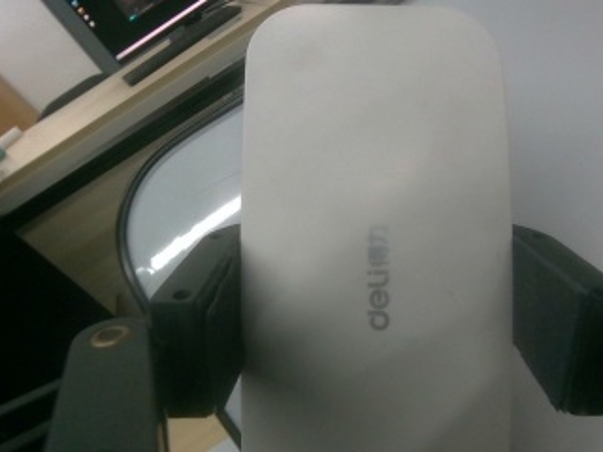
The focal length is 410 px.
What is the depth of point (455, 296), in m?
0.09
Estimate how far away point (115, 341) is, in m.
0.07
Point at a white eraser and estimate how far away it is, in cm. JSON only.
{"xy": [375, 200], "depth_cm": 9.1}
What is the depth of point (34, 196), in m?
0.89
